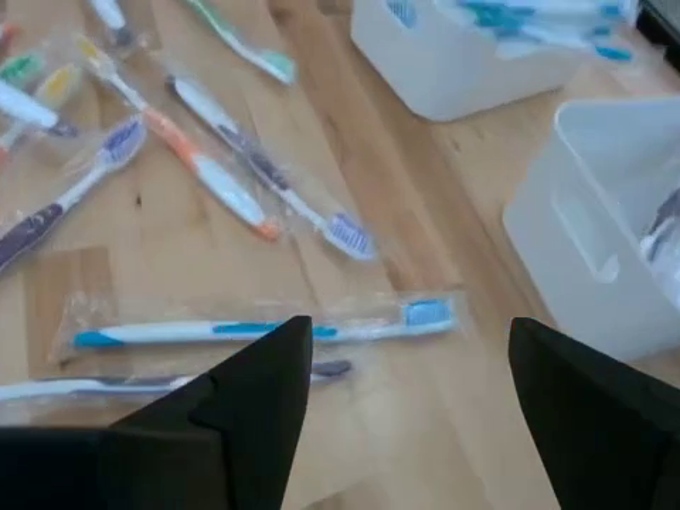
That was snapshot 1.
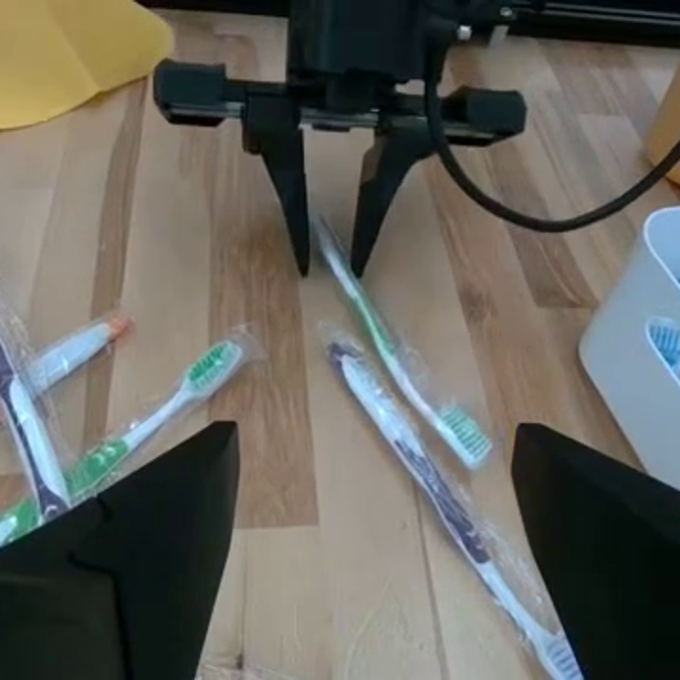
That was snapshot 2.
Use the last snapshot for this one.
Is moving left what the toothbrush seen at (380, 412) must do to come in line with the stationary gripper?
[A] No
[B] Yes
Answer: [B]
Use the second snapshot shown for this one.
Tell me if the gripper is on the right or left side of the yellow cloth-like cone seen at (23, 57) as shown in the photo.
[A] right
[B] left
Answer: [A]
